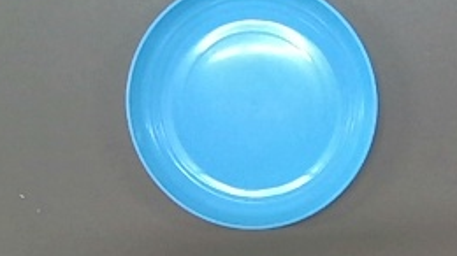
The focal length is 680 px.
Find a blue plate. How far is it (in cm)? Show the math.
Position in the image: (252, 97)
Edges: (127, 103), (377, 103)
Size in pixels = 377 - 127 = 250 px
Real size ~ 19.7 cm
Depth = focal length * real size / size in pixels = 680 * 19.7 / 250 = 53.6 cm
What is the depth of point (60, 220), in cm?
57.9
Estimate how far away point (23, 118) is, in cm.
56.3
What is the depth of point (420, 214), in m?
0.575
